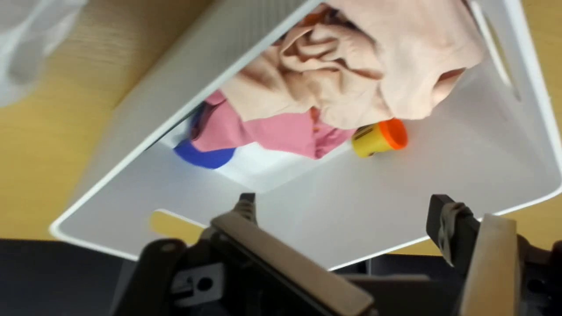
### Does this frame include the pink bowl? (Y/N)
N

### Which is closer to where the photo was taken from, pixel (392, 71) or pixel (350, 174)?
Pixel (392, 71)

### which of the smooth pink cloth seen at (281, 132) and pixel (529, 264) does the camera see from farther away
The smooth pink cloth seen at (281, 132)

